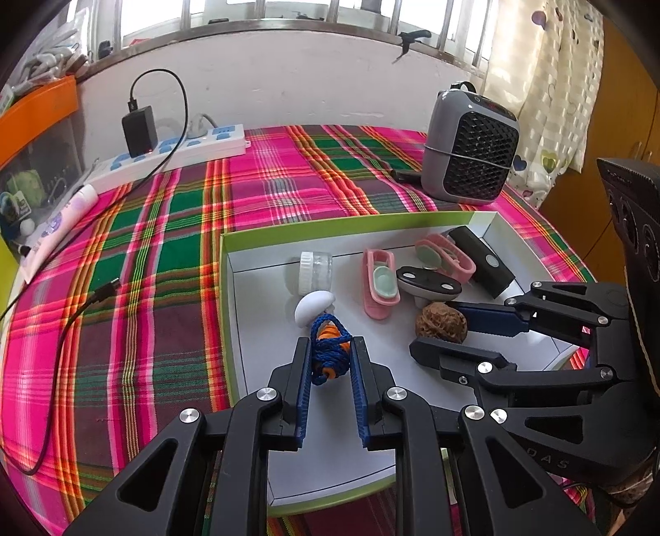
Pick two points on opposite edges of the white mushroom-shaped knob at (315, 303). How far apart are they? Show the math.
Physical size ≈ 2.4 cm
Edges: (294, 320), (331, 292)
Apparent size = √((331 − 294)² + (320 − 292)²) = 46 px
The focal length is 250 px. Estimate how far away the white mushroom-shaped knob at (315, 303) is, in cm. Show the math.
Distance from the camera = focal length × physical size / apparent size = 250 × 2.4 / 46 = 13.0 cm
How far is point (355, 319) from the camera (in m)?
0.154
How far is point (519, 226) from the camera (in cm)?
26.5
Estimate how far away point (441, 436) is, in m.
0.063
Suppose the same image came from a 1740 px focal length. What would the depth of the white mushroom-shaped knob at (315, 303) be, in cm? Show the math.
Distance from the camera = focal length × physical size / apparent size = 1740 × 2.4 / 46 = 90.8 cm
